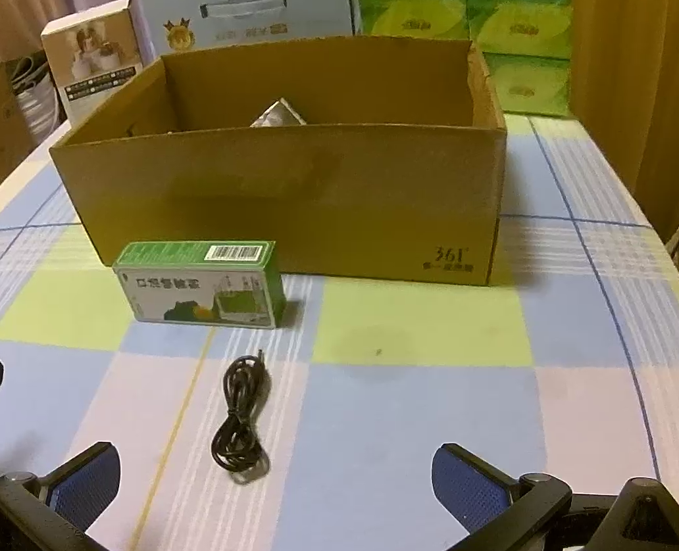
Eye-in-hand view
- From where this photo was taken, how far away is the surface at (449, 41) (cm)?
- 43.3 cm
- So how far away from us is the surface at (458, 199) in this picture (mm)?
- 316 mm
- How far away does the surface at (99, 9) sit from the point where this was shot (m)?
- 0.586 m
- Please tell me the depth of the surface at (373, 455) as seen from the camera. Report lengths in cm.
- 26.1 cm
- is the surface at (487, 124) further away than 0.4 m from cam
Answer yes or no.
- no
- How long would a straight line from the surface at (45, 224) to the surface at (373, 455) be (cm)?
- 45.3 cm
